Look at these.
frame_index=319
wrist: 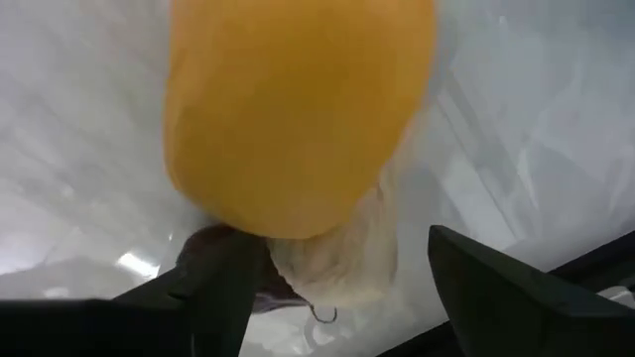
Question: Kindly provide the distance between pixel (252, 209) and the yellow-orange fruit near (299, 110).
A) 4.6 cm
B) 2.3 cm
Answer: B)

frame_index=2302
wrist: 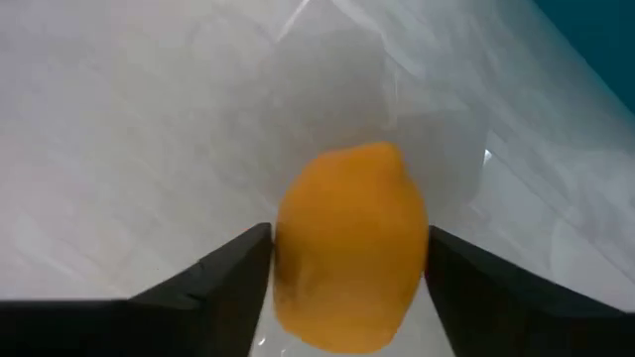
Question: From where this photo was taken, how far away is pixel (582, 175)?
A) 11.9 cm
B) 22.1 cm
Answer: A)

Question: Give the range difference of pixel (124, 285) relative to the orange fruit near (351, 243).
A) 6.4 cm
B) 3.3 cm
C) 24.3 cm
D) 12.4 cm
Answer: A)

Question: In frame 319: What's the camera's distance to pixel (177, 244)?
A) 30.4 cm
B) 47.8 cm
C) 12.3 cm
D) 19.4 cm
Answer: C)

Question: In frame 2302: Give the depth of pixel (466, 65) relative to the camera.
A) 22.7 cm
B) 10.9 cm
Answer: B)

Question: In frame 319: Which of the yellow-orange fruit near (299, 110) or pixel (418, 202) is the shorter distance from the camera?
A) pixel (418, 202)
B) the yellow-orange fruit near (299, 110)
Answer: B)

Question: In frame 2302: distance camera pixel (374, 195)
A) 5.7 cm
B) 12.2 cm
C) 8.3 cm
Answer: C)

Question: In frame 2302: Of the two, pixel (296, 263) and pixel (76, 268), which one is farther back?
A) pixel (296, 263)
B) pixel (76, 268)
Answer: B)

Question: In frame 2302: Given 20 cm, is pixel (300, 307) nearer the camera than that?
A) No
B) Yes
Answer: B)

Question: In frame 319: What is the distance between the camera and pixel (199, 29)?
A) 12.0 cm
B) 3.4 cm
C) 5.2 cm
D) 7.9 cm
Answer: C)

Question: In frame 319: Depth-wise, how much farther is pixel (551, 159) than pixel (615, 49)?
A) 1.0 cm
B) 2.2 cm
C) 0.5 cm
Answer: B)

